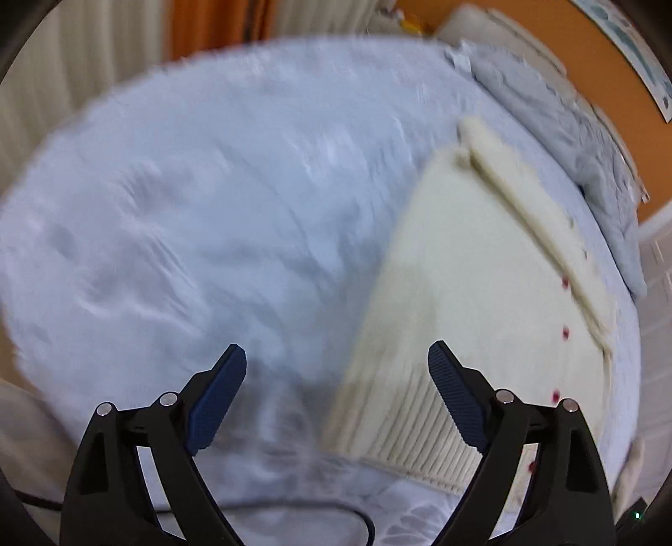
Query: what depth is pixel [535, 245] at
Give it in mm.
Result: 264 mm
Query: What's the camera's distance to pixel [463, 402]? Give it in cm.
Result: 7.5 cm
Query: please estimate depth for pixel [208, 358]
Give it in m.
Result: 0.115 m
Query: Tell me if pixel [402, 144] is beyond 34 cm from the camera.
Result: no
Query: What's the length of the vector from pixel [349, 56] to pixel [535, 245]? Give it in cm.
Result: 41.3 cm
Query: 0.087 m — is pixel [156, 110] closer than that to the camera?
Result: no
